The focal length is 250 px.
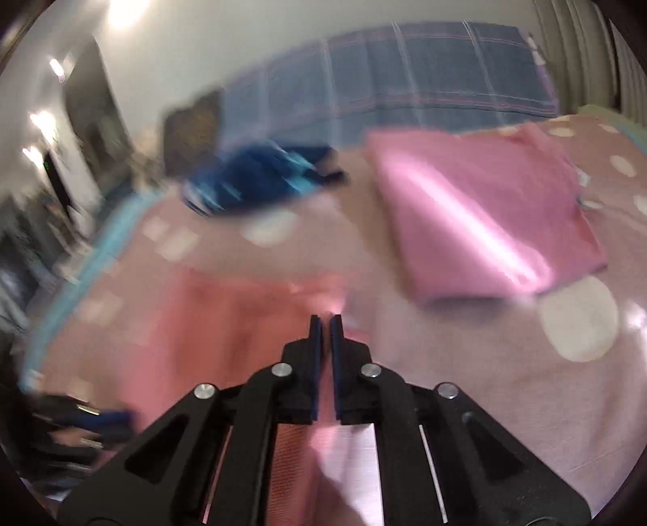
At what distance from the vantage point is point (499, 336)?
120 mm

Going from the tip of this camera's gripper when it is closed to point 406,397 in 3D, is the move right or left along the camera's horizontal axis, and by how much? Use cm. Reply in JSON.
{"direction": "right", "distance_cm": 2.4}

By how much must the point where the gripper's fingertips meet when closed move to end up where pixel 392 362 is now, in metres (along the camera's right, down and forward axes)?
(0.041, 0.028, 0.009)

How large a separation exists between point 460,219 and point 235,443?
18.1 cm

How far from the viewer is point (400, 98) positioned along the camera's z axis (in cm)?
70.4

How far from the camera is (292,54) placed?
793 mm

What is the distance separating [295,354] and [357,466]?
77 mm

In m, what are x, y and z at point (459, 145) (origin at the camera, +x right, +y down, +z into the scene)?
(0.140, -0.115, 0.210)

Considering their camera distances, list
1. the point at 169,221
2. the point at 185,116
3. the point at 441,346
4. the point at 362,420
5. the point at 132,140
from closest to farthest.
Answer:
the point at 362,420
the point at 441,346
the point at 169,221
the point at 185,116
the point at 132,140

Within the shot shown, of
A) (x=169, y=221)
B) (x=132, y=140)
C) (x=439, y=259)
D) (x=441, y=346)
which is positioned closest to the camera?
(x=441, y=346)

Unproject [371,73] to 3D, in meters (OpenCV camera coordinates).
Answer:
(0.171, -0.672, 0.715)

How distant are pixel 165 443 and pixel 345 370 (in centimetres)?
6.6

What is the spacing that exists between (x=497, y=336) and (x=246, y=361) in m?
0.16

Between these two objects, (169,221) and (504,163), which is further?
(169,221)

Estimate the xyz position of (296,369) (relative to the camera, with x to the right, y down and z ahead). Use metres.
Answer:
(-0.010, 0.040, 0.083)

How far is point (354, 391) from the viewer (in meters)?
0.07

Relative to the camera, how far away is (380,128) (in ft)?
2.44

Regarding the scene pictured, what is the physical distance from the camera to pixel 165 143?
105.7 centimetres

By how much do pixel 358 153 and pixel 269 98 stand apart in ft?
1.88

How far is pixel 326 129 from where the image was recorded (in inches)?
31.87

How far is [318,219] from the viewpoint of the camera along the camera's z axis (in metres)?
0.29

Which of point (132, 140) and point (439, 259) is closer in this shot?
point (439, 259)

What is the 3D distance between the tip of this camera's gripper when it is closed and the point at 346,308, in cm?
5.4

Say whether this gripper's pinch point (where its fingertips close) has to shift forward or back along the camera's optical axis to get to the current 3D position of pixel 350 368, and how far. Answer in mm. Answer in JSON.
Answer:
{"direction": "back", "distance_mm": 46}

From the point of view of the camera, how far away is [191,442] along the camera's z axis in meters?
0.04

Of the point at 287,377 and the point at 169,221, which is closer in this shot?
the point at 287,377

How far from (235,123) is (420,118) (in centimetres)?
76.6
